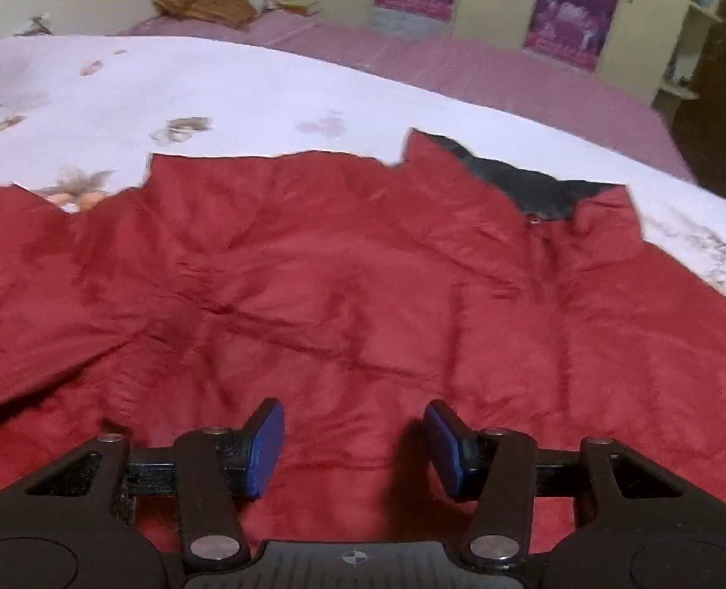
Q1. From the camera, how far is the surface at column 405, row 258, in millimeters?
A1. 231 mm

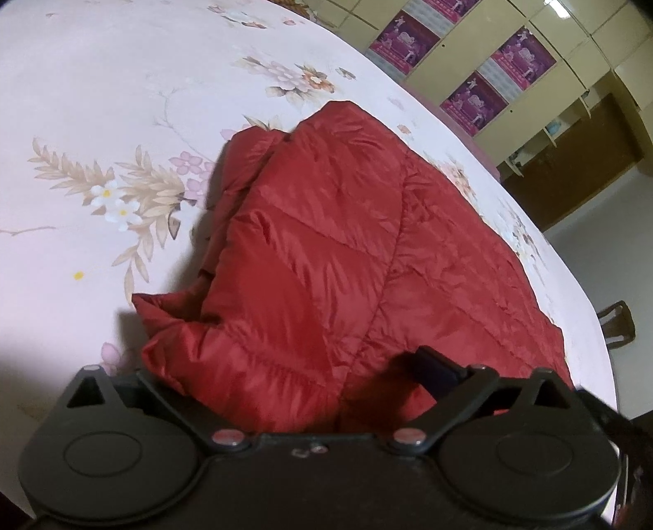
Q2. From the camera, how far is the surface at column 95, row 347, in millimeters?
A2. 103 mm

